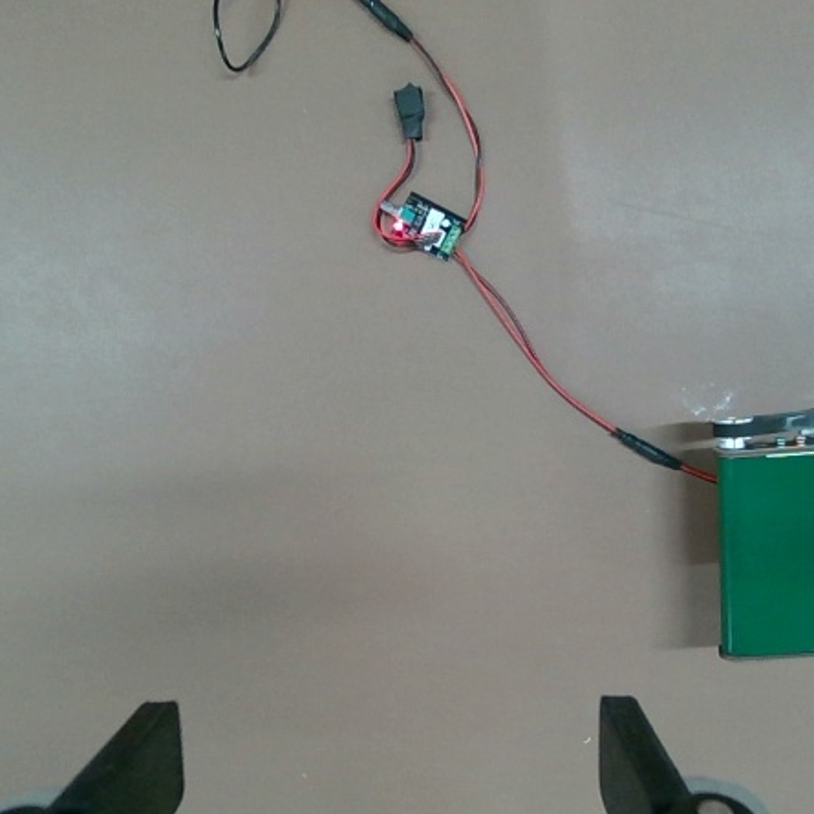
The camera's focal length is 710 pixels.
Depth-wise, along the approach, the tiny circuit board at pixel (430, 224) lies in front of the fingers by 40 centimetres.
